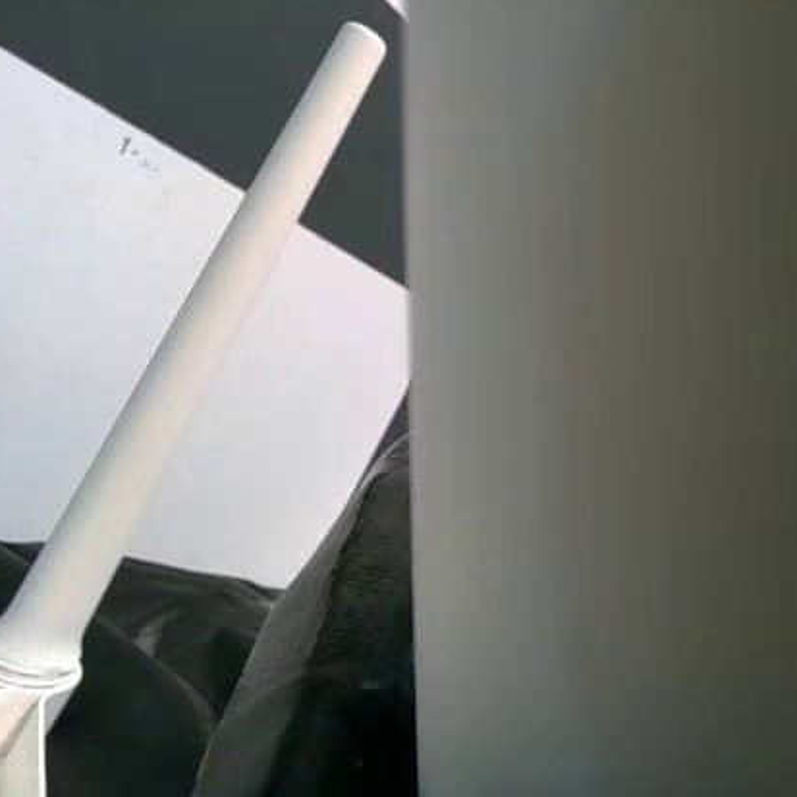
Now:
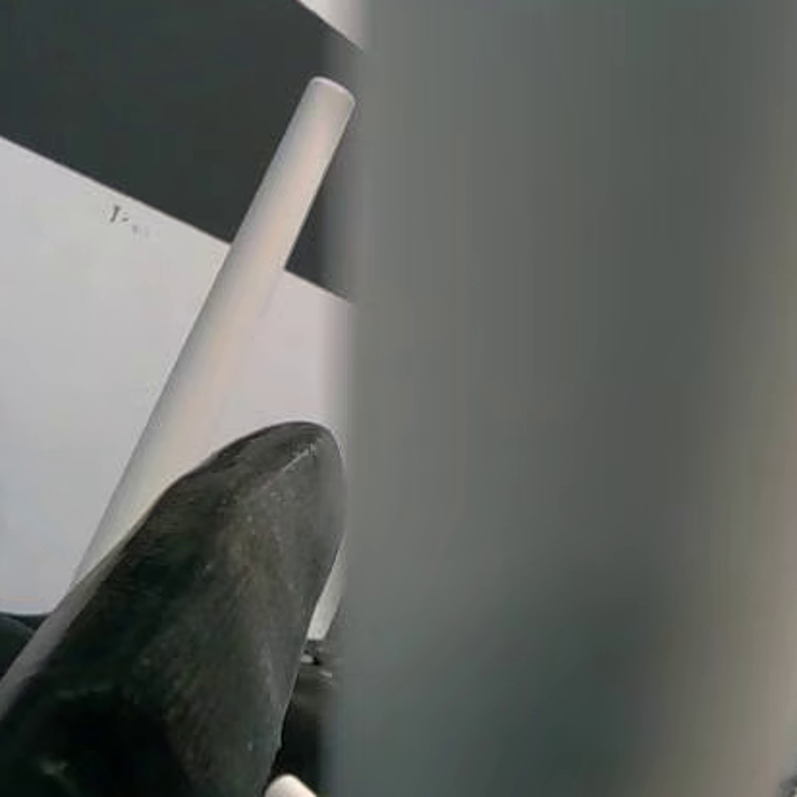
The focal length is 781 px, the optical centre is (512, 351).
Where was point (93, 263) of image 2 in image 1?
[100, 194]
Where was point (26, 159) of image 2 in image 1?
[38, 81]
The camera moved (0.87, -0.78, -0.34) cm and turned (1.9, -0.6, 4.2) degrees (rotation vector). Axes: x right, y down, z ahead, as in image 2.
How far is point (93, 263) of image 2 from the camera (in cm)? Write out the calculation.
Same point in image 1: (100, 194)
Lens distortion: small
With the camera's turn undone = (100, 194) rotated by (-1.9, 0.6, -4.2) degrees = (103, 251)
Shift in y = 251 − 263 = -12 px
Pixels from centre = 251 − 351 = -100 px
Depth = (focal length × move down − pixels from centre × move ahead) / shift = (781 × (-0.78) − (-100) × (-0.34)) / (-12) = (-609.18 − 34) / (-12) = -643.18 / (-12) = 53.6 cm
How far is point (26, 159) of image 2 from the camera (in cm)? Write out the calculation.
Same point in image 1: (38, 81)
Lens distortion: too large to triangulate
Depth ≈ 48.5 cm
